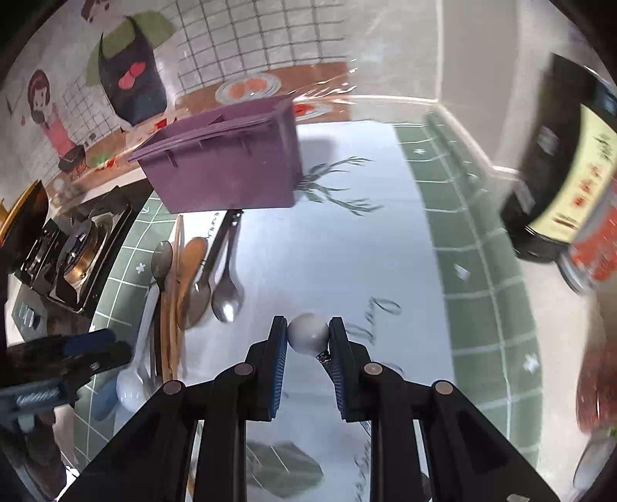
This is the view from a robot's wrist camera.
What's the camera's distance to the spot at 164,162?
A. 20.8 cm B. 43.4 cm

A

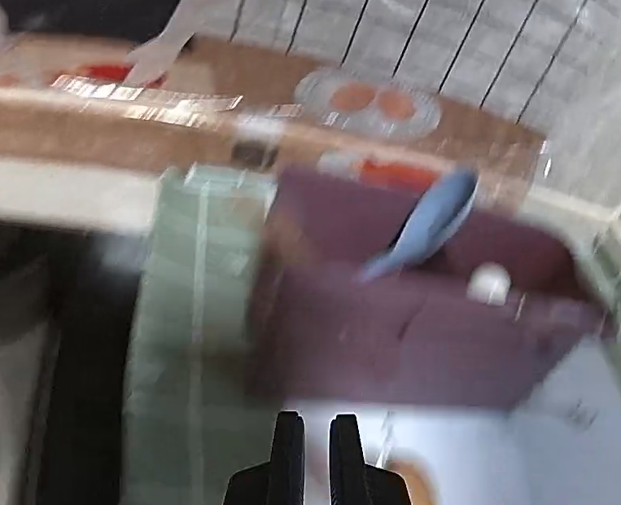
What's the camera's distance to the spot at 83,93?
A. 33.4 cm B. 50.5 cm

A

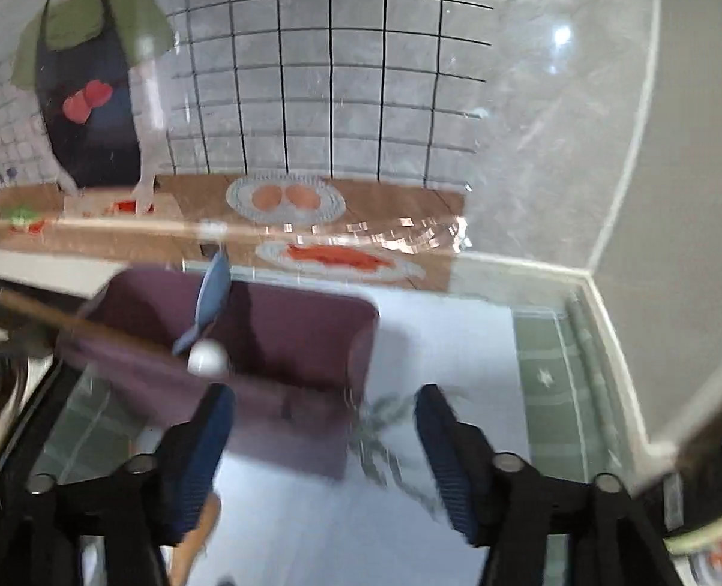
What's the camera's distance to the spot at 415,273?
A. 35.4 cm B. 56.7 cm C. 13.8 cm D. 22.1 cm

A

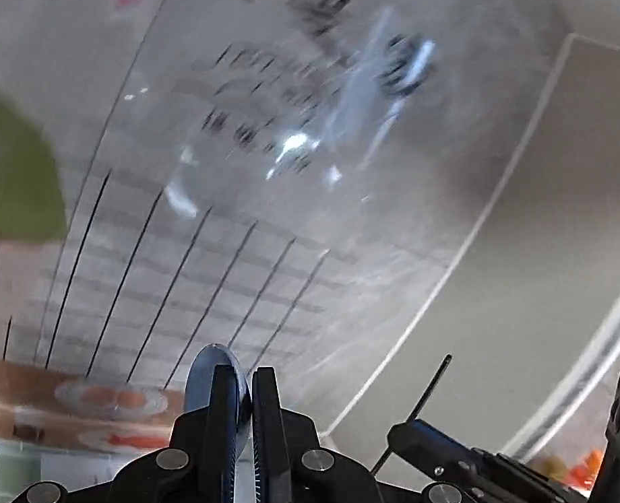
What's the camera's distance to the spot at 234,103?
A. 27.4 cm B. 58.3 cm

A

